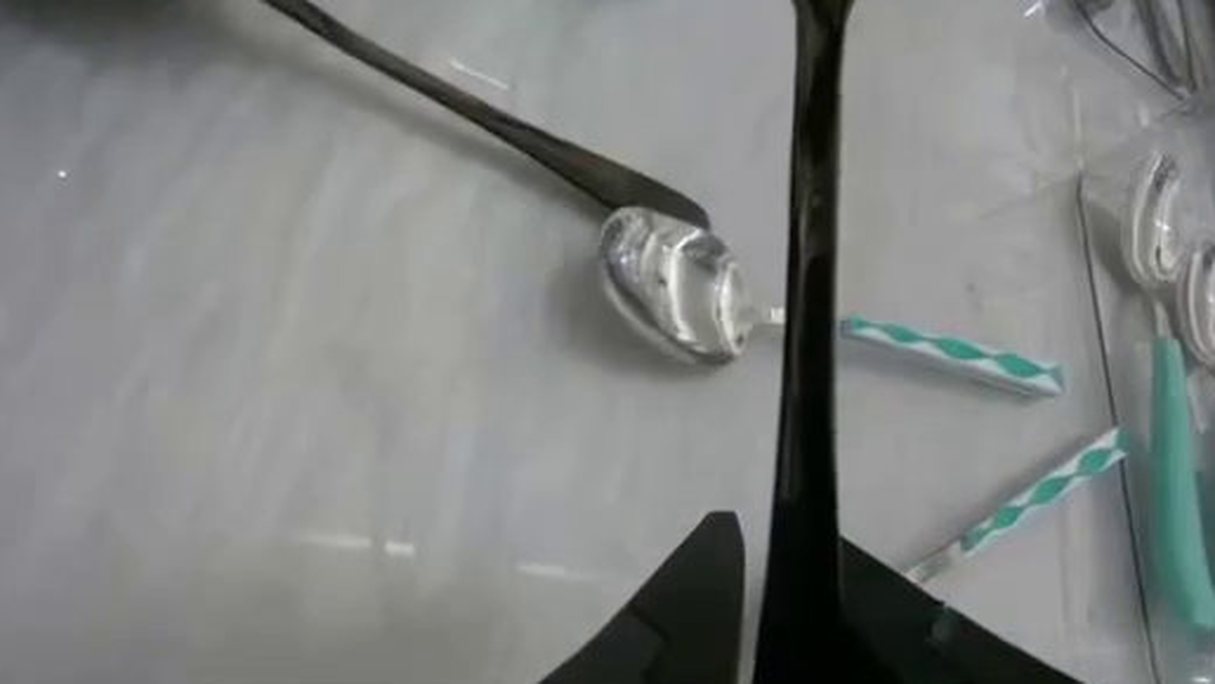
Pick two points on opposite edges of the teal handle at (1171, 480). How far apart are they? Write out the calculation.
Actual size ≈ 10.1 cm
Edges: (1153, 361), (1194, 629)
Size in the image = √((1194 - 1153)² + (629 - 361)²) = 271 px
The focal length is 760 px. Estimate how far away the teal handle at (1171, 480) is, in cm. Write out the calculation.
Depth = focal length · actual size / size in the image = 760 · 10.1 / 271 = 28.3 cm
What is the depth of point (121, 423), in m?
0.129
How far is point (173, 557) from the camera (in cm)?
12.7
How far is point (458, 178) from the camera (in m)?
0.174
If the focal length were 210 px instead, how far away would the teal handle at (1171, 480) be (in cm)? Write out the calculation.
Depth = focal length · actual size / size in the image = 210 · 10.1 / 271 = 7.8 cm
